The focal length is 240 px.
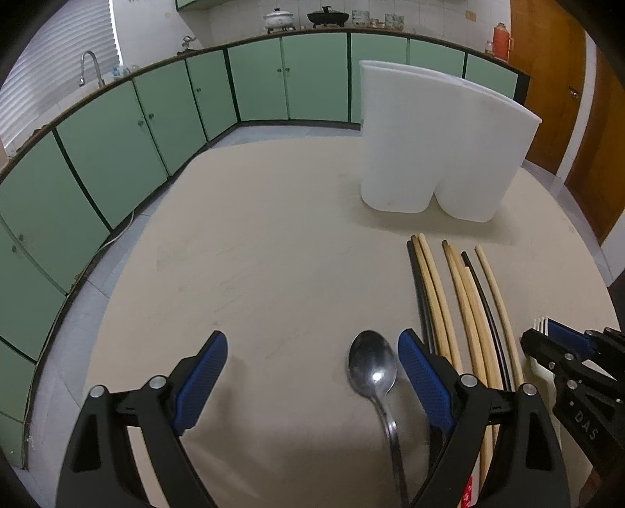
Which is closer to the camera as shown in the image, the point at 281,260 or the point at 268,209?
the point at 281,260

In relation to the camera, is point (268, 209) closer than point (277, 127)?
Yes

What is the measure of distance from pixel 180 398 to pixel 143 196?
1436mm

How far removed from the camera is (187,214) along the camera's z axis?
21.8 centimetres

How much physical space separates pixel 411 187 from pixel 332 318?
121mm

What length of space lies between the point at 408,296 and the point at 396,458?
0.103m

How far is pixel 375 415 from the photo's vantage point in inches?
4.22

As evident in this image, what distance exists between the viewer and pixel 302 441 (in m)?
0.101

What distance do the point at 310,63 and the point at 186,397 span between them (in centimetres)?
178.0

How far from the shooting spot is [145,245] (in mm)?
197

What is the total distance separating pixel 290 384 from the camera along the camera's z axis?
0.121m

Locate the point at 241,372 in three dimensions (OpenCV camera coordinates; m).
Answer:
(-0.041, 0.063, 0.126)

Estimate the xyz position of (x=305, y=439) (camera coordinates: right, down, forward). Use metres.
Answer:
(-0.004, 0.091, 0.102)

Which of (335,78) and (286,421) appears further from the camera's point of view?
(335,78)

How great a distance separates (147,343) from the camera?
0.447 ft

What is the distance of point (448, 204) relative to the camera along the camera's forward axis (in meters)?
0.190

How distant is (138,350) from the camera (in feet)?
0.436

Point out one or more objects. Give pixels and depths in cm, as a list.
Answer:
- white two-compartment holder (441, 152): 14.5 cm
- beige table (274, 250): 18.0 cm
- metal spoon (375, 375): 11.5 cm
